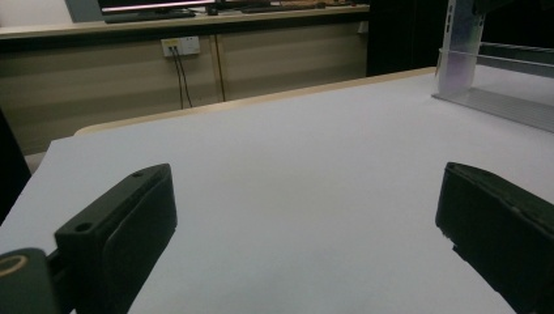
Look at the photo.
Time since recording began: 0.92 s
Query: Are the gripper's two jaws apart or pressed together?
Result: The two jaws are apart, with a wide gap between them.
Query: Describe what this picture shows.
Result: A dark two-jaw gripper is held over a bare white tabletop, with a clear plastic object at the right and a shelf and wall sockets in the background.
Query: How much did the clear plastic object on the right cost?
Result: Can't tell from the photo.
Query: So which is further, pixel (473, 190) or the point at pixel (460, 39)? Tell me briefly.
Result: The point at pixel (460, 39) is deeper.
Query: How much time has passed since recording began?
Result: 0.92 seconds.
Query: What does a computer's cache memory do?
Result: It keeps frequently used data close to the processor so it can be reached faster.
